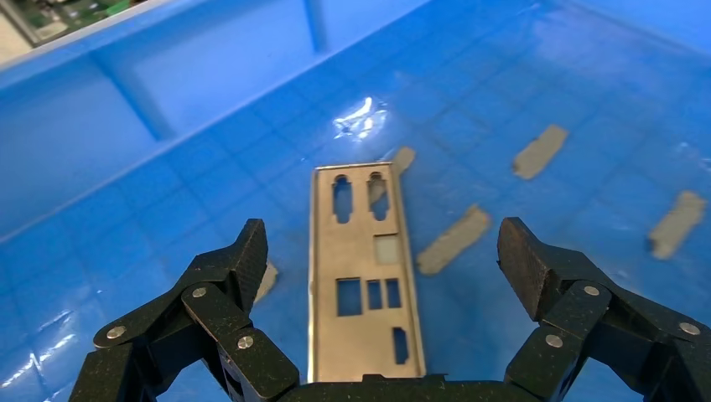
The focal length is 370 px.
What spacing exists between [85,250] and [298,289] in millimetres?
134

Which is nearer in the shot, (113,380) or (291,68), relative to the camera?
(113,380)

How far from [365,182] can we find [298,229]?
4.8 centimetres

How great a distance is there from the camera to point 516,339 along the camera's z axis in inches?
6.38

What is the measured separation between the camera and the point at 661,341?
9.0 centimetres

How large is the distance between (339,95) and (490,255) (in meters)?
0.16

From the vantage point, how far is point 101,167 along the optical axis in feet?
0.78

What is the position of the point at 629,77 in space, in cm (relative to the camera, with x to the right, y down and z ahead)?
(18.9, -8.9, 25.0)

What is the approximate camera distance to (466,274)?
0.592ft

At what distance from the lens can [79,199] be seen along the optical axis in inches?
9.28

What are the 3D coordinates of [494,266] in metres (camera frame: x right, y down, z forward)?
(0.068, 0.030, 0.181)

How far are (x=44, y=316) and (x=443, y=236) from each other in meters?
0.21

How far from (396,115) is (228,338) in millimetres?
196

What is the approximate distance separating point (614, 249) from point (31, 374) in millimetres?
291

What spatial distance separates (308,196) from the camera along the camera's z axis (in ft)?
0.71

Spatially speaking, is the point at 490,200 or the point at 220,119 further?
the point at 220,119

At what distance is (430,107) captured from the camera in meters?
0.25

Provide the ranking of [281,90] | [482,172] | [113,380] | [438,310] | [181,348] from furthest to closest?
[281,90] > [482,172] > [438,310] > [181,348] > [113,380]

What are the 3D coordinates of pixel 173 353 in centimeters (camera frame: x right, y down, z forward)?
(-5.0, 4.0, 9.9)

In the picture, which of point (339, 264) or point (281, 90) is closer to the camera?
point (339, 264)

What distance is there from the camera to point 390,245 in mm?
191

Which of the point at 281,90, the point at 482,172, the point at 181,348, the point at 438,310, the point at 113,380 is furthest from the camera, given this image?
the point at 281,90

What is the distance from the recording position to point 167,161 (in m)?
0.25
